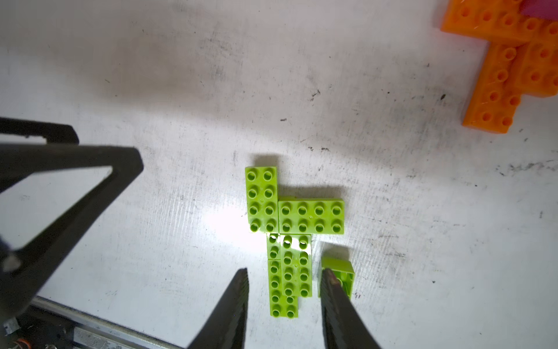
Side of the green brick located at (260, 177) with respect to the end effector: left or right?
left

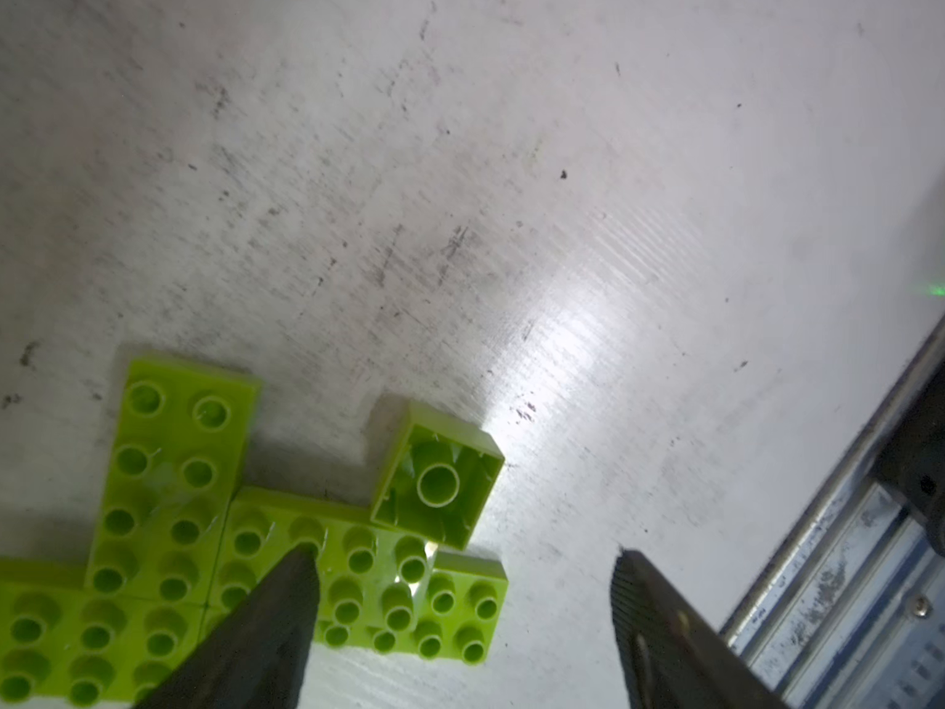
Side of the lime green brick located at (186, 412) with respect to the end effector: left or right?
left

